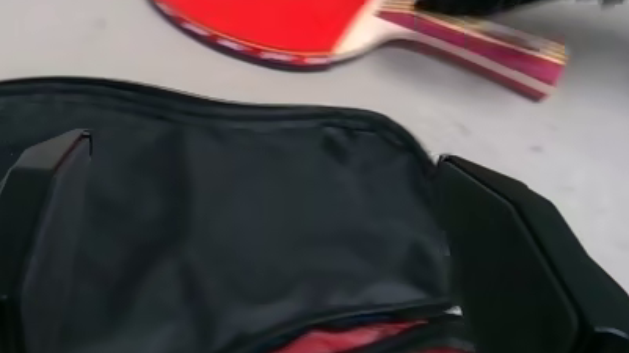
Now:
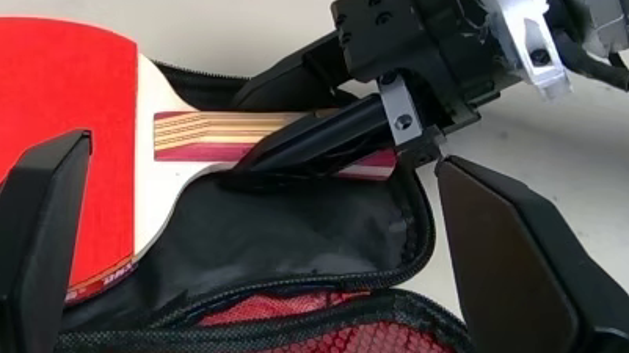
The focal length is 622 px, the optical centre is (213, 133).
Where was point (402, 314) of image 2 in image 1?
[454, 339]
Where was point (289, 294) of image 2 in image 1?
[347, 326]
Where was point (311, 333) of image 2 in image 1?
out of view
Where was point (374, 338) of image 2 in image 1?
out of view
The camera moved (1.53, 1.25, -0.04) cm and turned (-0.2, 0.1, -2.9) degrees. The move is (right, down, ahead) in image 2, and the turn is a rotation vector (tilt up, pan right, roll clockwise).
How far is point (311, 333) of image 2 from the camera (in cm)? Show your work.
In image 1: out of view, so can't triangulate
Depth by eye ≈ 21.0 cm
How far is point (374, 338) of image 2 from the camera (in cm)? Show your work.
In image 1: out of view, so can't triangulate
Depth by eye ≈ 21.4 cm
